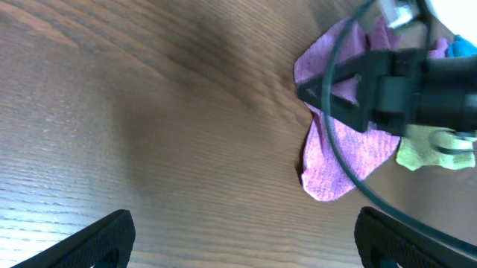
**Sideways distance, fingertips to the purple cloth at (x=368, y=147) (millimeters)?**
That's 179 millimeters to the right.

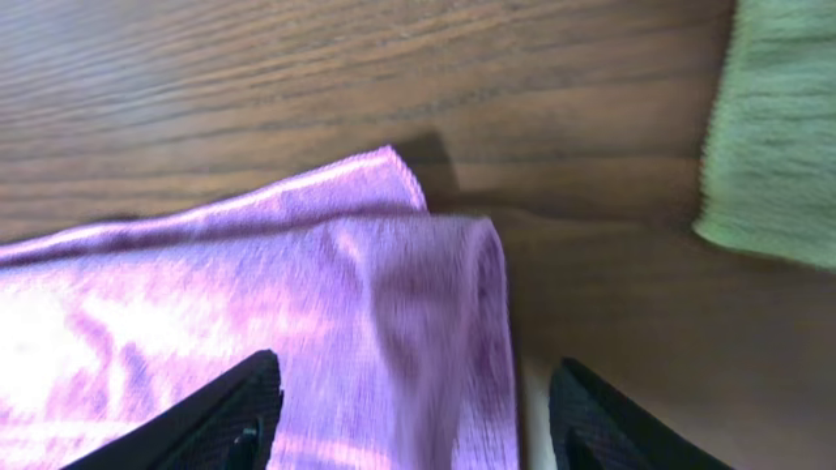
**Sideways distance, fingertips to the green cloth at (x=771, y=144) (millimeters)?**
That's 92 millimeters to the right.

